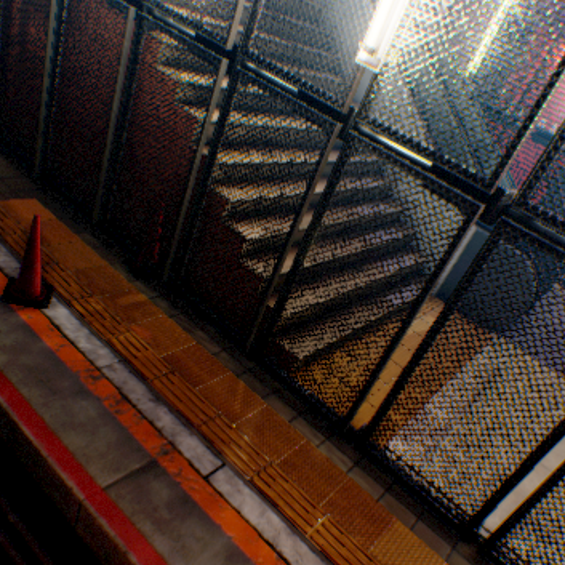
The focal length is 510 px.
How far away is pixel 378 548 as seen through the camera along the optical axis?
383cm

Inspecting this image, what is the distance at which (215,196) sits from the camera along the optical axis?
5.38 meters

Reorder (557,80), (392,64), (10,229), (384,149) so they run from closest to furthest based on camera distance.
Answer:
(557,80) < (392,64) < (384,149) < (10,229)

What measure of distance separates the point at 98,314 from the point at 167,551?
2509 mm

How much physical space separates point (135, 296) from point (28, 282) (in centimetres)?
108

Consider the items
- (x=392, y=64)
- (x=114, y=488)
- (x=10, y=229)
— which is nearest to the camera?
(x=114, y=488)

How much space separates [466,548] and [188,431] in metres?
2.55

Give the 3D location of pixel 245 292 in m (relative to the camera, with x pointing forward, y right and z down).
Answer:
(5.38, -0.39, 0.12)

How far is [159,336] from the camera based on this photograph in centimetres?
505

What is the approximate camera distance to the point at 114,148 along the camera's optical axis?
5705mm

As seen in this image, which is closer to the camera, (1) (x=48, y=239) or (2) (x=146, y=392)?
(2) (x=146, y=392)

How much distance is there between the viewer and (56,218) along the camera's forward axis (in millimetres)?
6247

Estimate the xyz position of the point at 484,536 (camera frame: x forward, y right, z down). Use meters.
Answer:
(4.32, 1.77, 2.25)

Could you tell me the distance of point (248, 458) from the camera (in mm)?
4132

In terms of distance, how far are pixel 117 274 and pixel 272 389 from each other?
2195 millimetres

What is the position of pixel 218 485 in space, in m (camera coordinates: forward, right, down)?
(3.81, -0.49, 1.57)

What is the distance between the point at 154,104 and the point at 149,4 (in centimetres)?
87

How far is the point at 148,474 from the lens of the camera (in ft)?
12.1

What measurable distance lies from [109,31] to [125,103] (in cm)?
70

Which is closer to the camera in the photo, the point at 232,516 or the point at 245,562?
the point at 245,562

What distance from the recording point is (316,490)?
13.4ft

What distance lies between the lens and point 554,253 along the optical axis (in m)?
3.36
